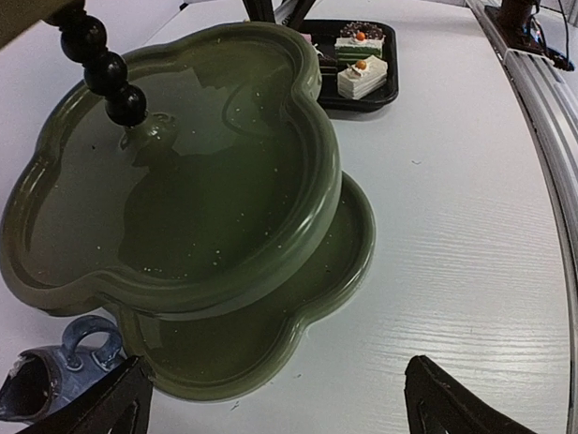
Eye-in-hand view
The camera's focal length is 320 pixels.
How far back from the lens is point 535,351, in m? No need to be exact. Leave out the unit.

0.19

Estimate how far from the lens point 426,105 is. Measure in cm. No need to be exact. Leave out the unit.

36

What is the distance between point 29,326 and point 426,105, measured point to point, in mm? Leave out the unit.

537

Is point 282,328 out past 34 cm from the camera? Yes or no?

No

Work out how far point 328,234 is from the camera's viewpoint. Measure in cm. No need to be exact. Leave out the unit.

27

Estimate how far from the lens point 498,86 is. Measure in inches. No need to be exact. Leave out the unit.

15

